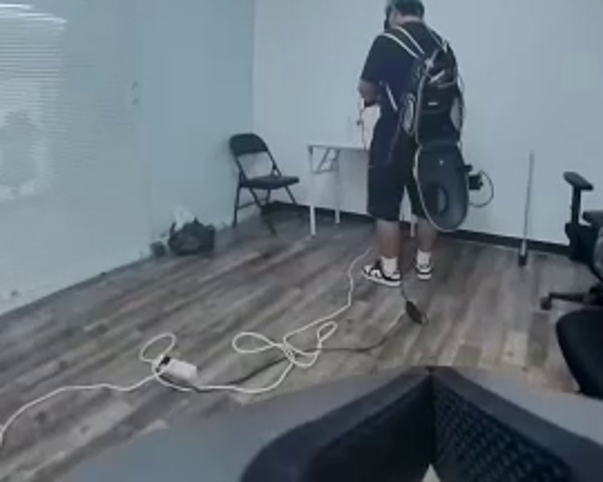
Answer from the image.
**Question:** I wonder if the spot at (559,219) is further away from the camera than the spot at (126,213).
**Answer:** nope

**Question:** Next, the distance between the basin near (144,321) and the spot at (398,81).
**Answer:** I can't find the basin in this picture.

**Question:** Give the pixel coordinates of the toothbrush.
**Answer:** I can't find the toothbrush in this picture.

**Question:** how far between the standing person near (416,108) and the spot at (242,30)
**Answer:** It's about 2.19 metres.

